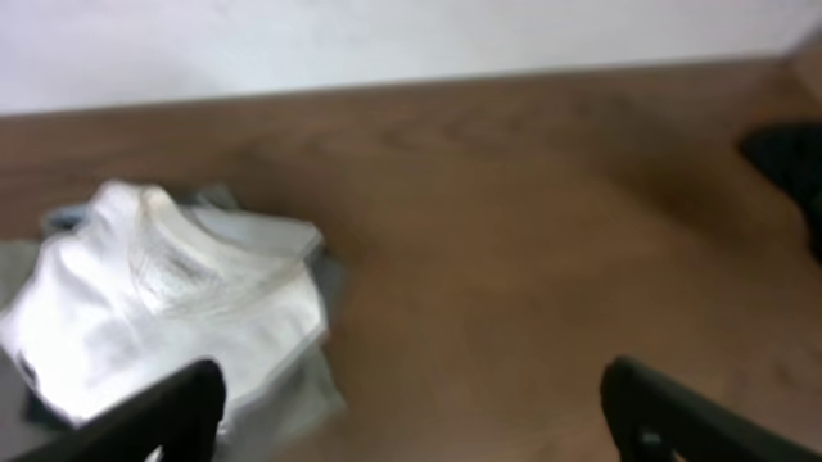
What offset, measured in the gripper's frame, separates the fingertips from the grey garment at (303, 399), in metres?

Looks like 0.106 m to the left, 0.249 m down and 0.217 m forward.

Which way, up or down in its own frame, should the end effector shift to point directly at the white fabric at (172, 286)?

For pointing at the white fabric at (172, 286), the required vertical shift in the tool frame is down.

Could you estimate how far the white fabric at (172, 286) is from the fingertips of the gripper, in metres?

I estimate 0.316 m.

